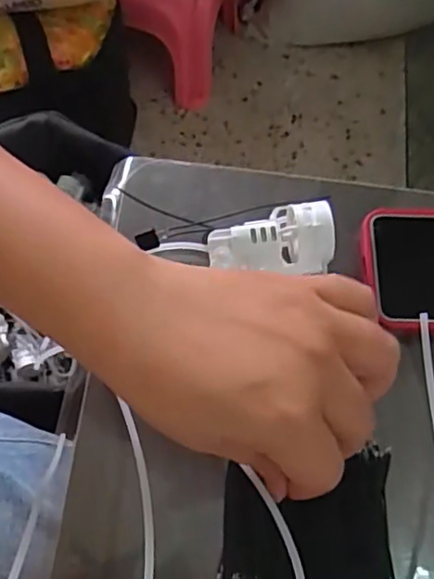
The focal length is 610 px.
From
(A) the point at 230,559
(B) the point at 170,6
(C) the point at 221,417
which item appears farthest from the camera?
(B) the point at 170,6

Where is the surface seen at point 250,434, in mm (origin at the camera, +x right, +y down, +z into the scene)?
(13, 58, 238)

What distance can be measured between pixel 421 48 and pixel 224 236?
1.311 meters

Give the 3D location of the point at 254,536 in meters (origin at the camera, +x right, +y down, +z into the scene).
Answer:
(0.018, 0.122, 0.293)

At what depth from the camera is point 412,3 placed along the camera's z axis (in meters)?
1.401

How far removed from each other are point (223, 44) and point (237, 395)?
4.628 feet

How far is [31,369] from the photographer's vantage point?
725 mm

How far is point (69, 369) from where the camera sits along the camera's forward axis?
29.24 inches

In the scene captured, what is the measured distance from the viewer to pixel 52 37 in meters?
1.036

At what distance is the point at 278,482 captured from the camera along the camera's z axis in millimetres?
283

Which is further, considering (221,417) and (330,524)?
(330,524)

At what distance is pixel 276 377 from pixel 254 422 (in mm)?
20

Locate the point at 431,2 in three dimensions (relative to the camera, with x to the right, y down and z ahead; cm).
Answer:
(46.5, -62.3, 144.6)

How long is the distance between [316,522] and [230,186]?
0.212 meters

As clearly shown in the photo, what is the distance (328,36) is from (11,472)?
1.351 metres

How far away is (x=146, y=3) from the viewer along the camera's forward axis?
49.26 inches

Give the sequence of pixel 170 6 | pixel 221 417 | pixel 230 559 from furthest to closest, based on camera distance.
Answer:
pixel 170 6, pixel 230 559, pixel 221 417

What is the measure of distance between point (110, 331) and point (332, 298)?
98 millimetres

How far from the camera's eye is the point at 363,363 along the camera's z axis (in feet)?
0.873

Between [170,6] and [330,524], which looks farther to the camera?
[170,6]

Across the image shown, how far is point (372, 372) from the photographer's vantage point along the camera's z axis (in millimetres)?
273

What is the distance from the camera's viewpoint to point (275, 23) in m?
1.488
